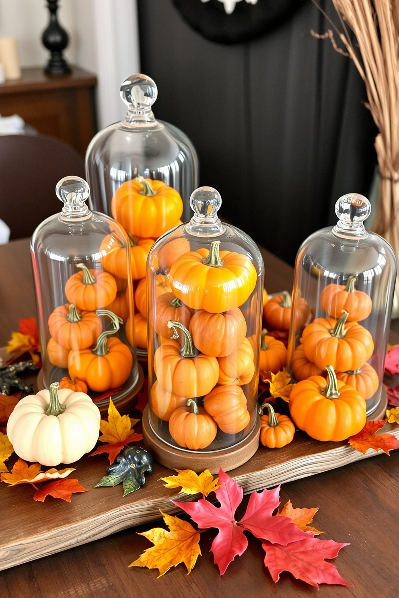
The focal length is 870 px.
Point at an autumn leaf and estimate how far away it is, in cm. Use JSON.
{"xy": [305, 561], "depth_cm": 86.4}
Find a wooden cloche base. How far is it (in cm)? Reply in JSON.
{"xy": [200, 457], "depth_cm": 94.0}
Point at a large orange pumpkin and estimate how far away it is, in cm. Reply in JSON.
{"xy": [213, 279], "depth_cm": 89.1}
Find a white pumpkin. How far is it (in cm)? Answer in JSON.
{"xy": [54, 426], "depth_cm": 92.2}
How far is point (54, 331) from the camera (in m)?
1.040
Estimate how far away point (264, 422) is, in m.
0.995
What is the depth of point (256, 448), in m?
0.974
